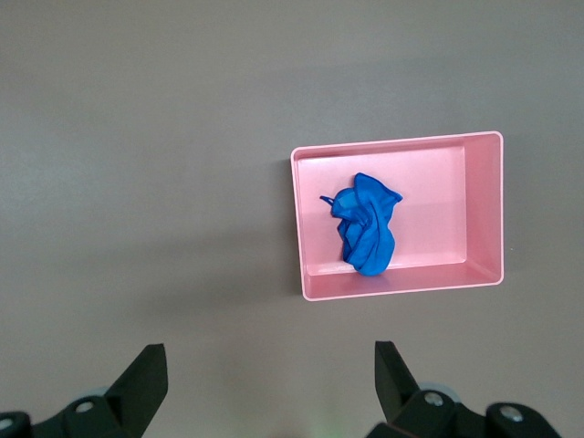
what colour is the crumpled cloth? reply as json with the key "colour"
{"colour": "blue"}
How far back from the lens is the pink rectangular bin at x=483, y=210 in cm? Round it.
Maybe 59 centimetres.
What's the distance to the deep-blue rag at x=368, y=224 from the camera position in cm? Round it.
It's about 61 centimetres away.
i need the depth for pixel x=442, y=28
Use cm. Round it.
The depth is 59 centimetres.
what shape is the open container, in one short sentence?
it's rectangular.
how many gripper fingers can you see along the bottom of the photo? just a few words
two of them
